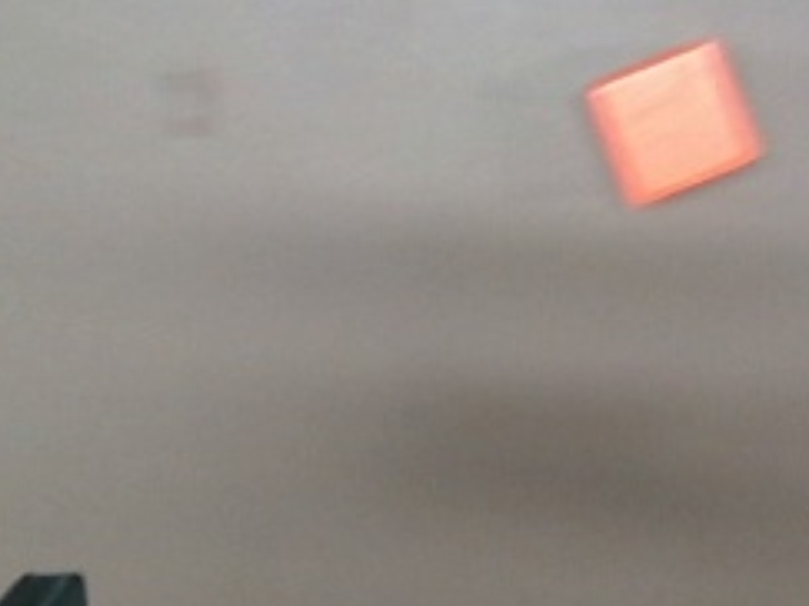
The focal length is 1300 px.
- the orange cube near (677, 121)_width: 5.7 cm
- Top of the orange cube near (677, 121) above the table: 3.8 cm
